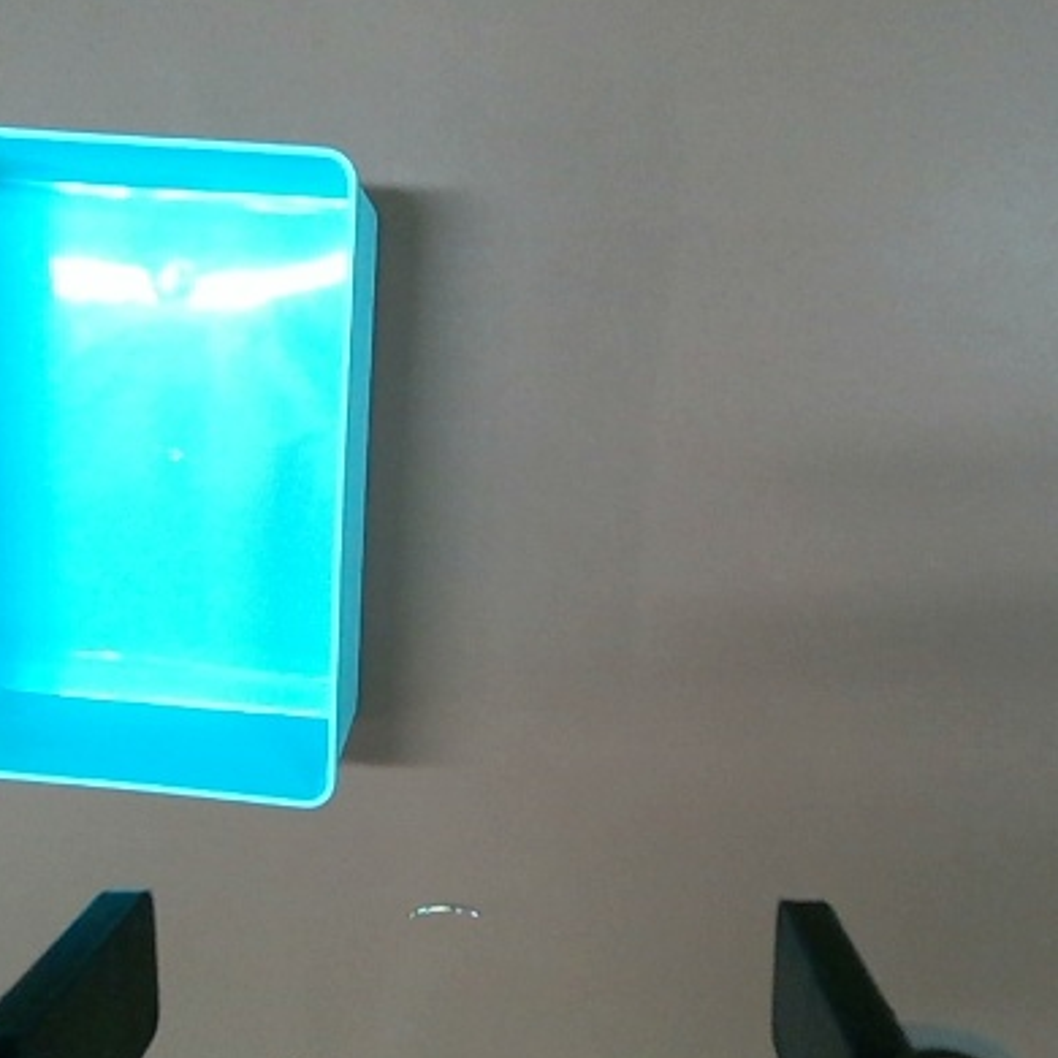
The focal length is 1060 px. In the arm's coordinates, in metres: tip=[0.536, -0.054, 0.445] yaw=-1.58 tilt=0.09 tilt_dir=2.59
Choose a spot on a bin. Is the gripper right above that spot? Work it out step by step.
Bin: pixel (351, 443)
Where the gripper would land: (551, 544)
Error right in the image ≈ -0.097 m
Error up in the image ≈ 0.064 m
Image right, in the arm's axes = (cos(yaw), sin(yaw)) = (cos(-1.58), sin(-1.58)) = (-0.009, -1.000)
Image up, in the arm's axes = (-sin(yaw), cos(yaw)) = (1.000, -0.009)
Move = error right × image right + error up × image up = -0.097 × (-0.009, -1.000) + 0.064 × (1.000, -0.009) = (0.065, 0.096) m
Target = tip + move = (0.536, -0.054) + (0.065, 0.096) = (0.601, 0.042) m
Distance to move = √(0.065² + 0.096²) = 0.116 m
Lined up (within 0.02 m)? 0.116 ≥ 0.02, so no
